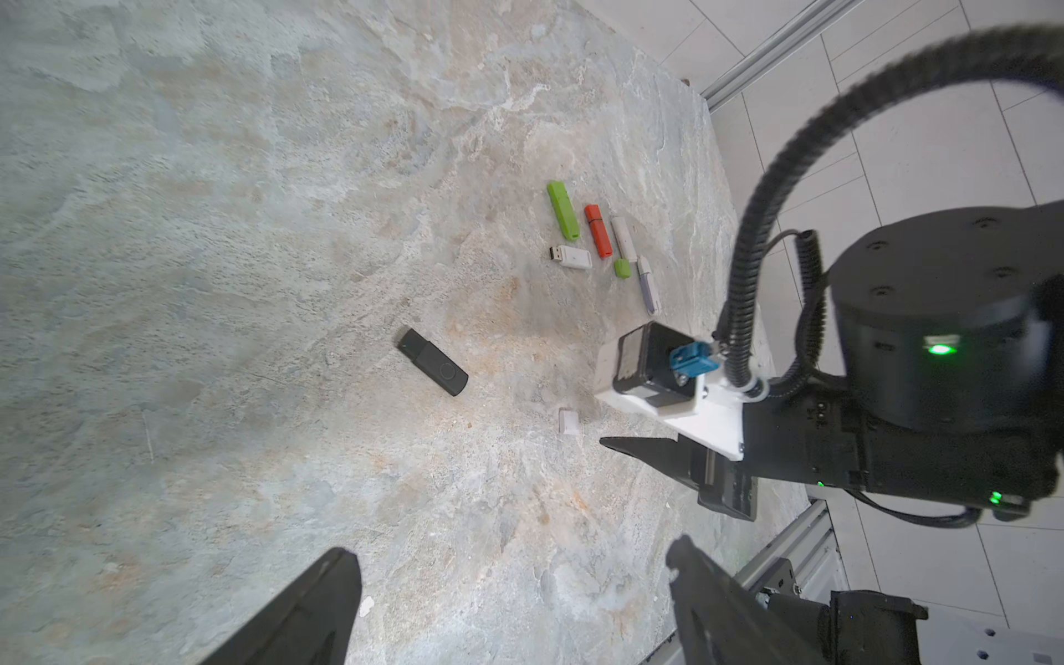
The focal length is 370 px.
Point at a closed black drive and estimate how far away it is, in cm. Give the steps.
Pixel: (433, 361)
Endpoints: (402, 336), (464, 388)
Apparent span = √((464 - 402)² + (388 - 336)²) = 81 px
True span ≈ 5.3 cm
Distance = focal length · true span / apparent span = 370 · 5.3 / 81 = 24.2 cm
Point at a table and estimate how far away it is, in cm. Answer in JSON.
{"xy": [510, 477], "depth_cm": 27.7}
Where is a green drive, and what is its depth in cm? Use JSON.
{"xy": [563, 209], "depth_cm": 36.7}
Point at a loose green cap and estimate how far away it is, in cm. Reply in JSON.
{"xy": [622, 267], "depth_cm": 40.7}
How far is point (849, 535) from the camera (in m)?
0.623
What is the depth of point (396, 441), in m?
0.233
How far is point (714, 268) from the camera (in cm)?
57.2
